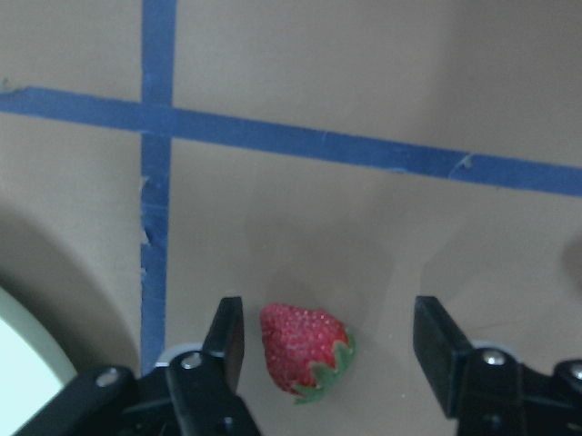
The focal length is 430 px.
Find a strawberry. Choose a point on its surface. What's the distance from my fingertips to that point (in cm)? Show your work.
Where the fingertips would meet: at (328, 320), depth: about 15.9 cm
Strawberry: at (310, 349), depth: about 15.0 cm
Ahead = object depth - fingertip depth = 15.0 - 15.9 = -0.9 cm
Right of the fingertips: about -0.7 cm
Down from the fingertips: about 0.8 cm
Distance = sqrt(ahead^2 + right^2 + down^2) = sqrt((-0.9)^2 + (-0.7)^2 + 0.8^2) = 1.4 cm
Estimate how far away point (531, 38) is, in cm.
12.2
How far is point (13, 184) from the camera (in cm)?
14.5
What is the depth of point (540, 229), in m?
0.145
